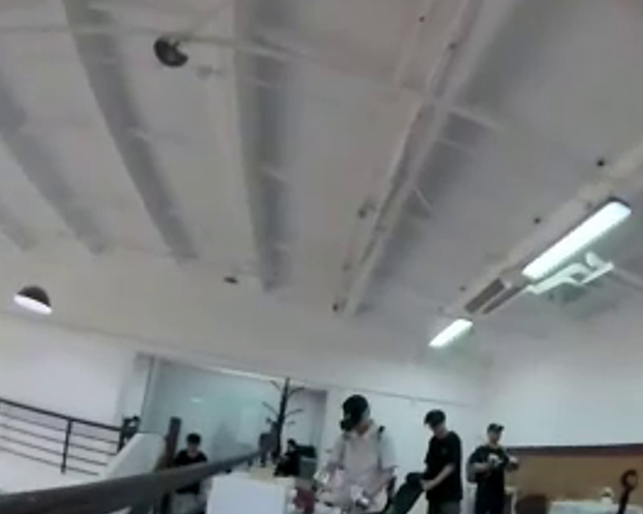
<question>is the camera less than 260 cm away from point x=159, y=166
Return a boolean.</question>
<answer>false</answer>
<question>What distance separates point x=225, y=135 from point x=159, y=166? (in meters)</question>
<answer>approx 1.181 m</answer>
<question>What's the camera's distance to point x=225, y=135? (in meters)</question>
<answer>Roughly 3.467 m from the viewpoint.</answer>
